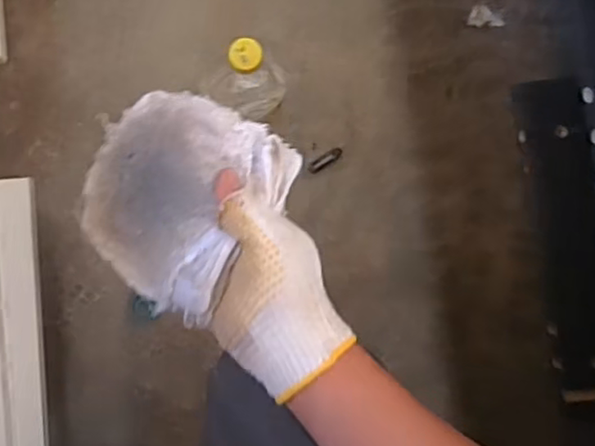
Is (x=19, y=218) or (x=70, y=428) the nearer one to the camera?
(x=19, y=218)

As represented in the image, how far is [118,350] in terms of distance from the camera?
0.722 m

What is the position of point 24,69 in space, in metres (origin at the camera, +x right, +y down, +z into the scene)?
(-0.336, -0.190, 0.716)

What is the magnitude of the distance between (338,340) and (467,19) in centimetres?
52.0

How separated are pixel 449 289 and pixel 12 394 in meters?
0.496

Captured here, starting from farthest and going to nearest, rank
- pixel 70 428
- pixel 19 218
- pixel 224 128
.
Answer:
pixel 70 428, pixel 19 218, pixel 224 128

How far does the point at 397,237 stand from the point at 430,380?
16.8 centimetres

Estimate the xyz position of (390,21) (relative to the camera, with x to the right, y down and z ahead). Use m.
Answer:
(0.108, -0.242, 0.764)

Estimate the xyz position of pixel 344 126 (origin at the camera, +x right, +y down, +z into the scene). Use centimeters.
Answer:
(5.2, -11.4, 74.7)

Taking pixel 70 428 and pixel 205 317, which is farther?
pixel 70 428

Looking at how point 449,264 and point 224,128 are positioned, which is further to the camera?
point 449,264

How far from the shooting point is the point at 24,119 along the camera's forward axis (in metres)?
0.714

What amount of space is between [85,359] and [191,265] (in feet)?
1.240

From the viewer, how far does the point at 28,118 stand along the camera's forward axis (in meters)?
0.714

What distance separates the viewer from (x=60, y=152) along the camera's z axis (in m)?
0.715

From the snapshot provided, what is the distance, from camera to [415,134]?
0.751m

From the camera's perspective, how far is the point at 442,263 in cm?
76.3

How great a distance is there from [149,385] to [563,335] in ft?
1.453

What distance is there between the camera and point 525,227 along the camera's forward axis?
2.488ft

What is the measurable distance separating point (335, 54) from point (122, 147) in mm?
378

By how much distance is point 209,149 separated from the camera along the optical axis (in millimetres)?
416

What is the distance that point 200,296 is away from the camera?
16.16 inches

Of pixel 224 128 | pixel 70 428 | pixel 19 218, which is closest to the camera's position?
pixel 224 128
